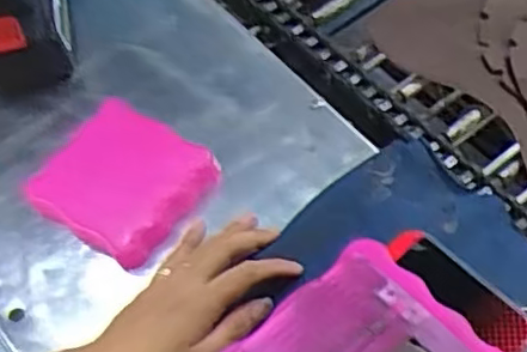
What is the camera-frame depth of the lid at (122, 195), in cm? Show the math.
Edge pixels: (172, 129), (74, 234)
Actual span across the line of sight ≈ 10.7 cm
Span in the image = sqrt((172 - 74)^2 + (234 - 129)^2) = 144 px
Focal length ≈ 760 px
Distance from the camera = focal length * actual span / span in the image = 760 * 10.7 / 144 = 56.5 cm
